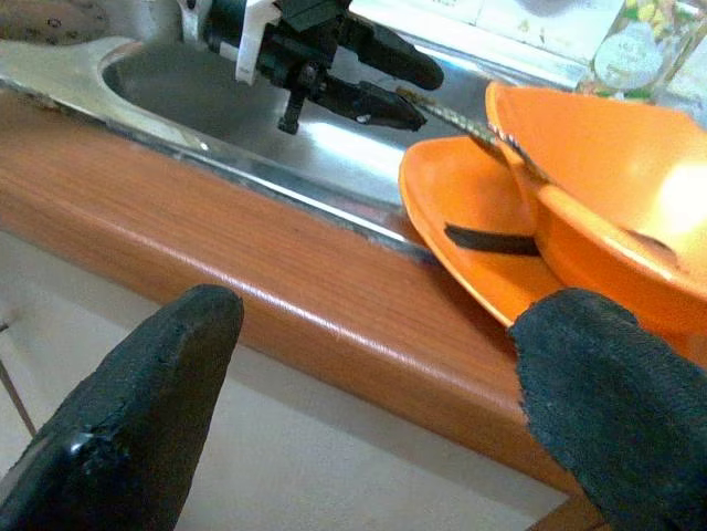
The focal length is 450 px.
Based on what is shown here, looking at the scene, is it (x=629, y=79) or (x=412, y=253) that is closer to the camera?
(x=412, y=253)

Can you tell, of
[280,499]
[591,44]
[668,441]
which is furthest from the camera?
[591,44]

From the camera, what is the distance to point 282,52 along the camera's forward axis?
260mm

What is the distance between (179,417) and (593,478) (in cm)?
6.9

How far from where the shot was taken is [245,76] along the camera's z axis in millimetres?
265

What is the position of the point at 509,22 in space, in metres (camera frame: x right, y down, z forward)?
(0.209, -0.317, 0.587)

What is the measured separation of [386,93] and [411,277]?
133 millimetres

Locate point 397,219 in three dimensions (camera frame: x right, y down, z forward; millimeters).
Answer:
(24, -23, 243)

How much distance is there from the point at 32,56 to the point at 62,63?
0.055 feet

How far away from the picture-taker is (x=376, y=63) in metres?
0.307

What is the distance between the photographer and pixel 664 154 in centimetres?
27.4

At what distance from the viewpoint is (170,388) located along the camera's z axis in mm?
68

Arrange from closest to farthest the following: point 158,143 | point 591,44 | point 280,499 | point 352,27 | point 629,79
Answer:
point 158,143
point 352,27
point 280,499
point 629,79
point 591,44

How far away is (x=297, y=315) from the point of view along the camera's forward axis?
18.5 centimetres

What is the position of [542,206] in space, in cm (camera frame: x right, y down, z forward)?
(7.9, -2.3, 18.4)

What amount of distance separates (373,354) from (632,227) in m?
0.196

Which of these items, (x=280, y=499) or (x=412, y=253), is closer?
(x=412, y=253)

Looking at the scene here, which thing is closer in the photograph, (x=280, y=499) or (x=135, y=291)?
(x=135, y=291)

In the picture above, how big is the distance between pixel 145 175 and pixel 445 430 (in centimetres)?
19.3

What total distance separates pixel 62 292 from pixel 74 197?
0.094 m

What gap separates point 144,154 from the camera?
24.6 cm

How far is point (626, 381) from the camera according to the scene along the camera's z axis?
0.219 ft

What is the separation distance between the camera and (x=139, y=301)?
24.5 centimetres
